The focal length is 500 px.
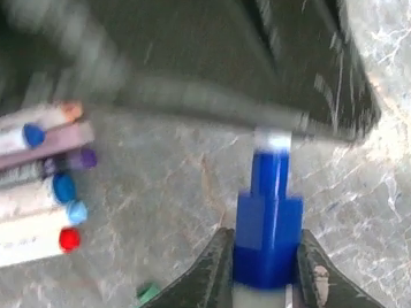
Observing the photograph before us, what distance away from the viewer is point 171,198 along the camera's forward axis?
266mm

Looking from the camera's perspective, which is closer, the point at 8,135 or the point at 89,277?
the point at 8,135

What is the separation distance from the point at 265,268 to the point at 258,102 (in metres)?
0.04

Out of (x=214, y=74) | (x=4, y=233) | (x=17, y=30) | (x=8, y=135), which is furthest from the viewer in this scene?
(x=4, y=233)

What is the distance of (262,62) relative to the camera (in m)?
0.10

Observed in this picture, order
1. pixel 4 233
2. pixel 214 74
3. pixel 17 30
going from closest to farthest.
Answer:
pixel 17 30, pixel 214 74, pixel 4 233

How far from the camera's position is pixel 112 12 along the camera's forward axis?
0.258 ft

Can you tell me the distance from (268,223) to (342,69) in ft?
0.14

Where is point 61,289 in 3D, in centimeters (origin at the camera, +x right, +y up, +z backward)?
(-7.8, -7.5, -28.2)

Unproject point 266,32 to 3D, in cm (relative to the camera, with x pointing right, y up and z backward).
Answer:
(1.3, 2.5, -10.2)

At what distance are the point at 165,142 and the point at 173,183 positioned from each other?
22 mm

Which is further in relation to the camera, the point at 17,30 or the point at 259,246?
the point at 259,246

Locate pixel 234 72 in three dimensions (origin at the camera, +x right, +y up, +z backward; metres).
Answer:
(0.006, 0.016, -0.097)

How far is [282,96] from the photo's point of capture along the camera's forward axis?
0.348 ft

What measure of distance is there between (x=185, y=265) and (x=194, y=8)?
0.20 meters

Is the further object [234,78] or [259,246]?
[259,246]

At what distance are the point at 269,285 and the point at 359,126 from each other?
0.05 metres

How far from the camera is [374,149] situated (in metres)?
0.25

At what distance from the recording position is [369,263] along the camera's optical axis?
262mm

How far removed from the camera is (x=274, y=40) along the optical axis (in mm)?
104

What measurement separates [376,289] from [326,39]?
0.19 m

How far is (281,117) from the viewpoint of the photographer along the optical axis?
10.6 centimetres

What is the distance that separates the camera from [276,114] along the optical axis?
0.10 m
